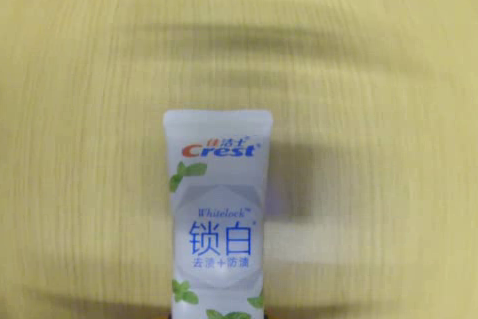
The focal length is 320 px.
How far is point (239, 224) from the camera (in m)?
0.110
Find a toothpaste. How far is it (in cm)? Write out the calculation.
Location: (218, 246)
Edge pixels: (172, 269), (263, 270)
Size in the image = sqrt((263 - 172)^2 + (270 - 269)^2) = 91 px
Actual size ≈ 3.3 cm
Depth = focal length * actual size / size in the image = 320 * 3.3 / 91 = 11.6 cm
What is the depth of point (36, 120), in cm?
15.2
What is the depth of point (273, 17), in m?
0.154
